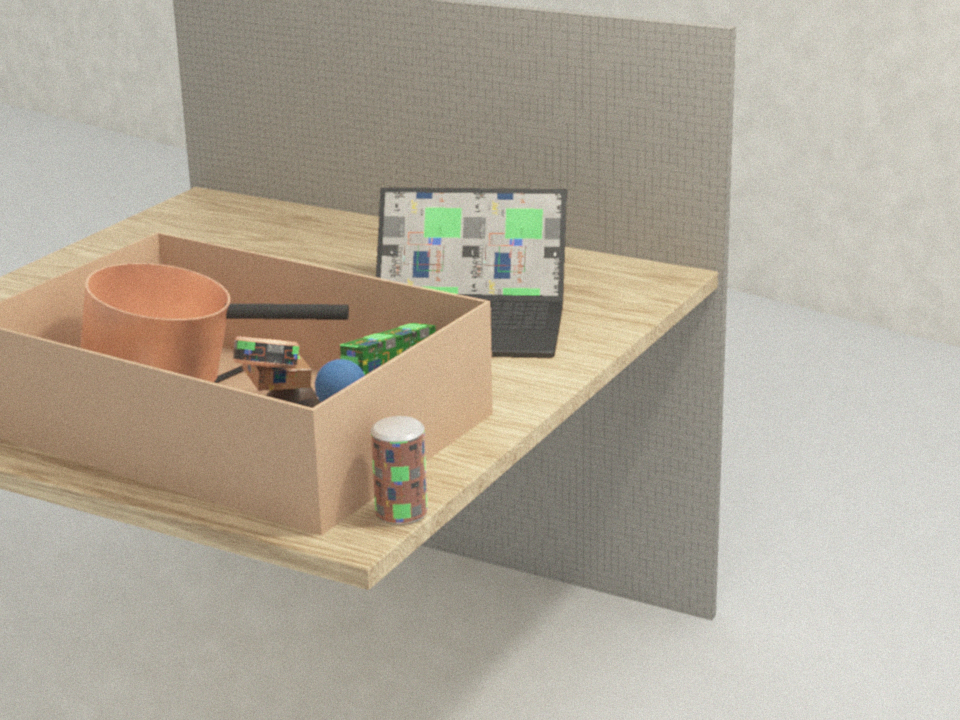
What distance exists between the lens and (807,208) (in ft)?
14.842

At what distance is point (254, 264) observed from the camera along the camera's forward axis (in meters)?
2.626

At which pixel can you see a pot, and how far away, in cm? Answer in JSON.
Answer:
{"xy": [172, 301], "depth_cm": 257.8}

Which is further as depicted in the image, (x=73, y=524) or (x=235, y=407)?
(x=73, y=524)

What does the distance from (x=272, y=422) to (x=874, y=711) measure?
1331 millimetres

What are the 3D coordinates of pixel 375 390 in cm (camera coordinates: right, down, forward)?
(-13.1, 3.8, 221.9)

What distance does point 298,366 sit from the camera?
2393 mm

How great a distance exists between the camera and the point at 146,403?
226.6 cm

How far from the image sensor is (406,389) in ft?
7.483

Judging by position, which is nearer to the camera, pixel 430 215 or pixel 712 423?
pixel 430 215

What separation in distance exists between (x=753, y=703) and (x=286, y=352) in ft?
3.791

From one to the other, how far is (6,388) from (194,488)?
1.090 feet

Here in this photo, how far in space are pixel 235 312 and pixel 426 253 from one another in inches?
19.43

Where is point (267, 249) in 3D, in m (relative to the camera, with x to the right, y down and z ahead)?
(-0.376, -0.195, 3.133)

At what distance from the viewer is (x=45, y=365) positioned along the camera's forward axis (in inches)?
92.39

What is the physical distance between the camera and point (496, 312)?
280.1cm

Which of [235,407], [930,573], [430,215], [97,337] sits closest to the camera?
[235,407]

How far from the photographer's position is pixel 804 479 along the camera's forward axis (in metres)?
3.747
